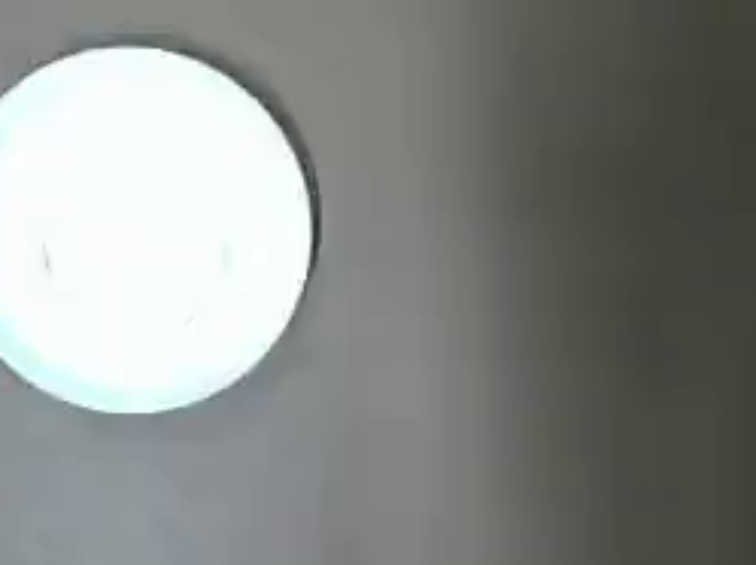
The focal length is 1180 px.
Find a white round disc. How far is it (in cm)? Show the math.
Location: (126, 202)
Edges: (130, 47), (130, 411)
Apparent size = 411 - 47 = 364 px
True size ≈ 18.5 cm
Distance = focal length × true size / apparent size = 1180 × 18.5 / 364 = 60.0 cm
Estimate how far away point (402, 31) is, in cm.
60.1
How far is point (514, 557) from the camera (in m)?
0.630
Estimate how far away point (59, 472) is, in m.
0.629
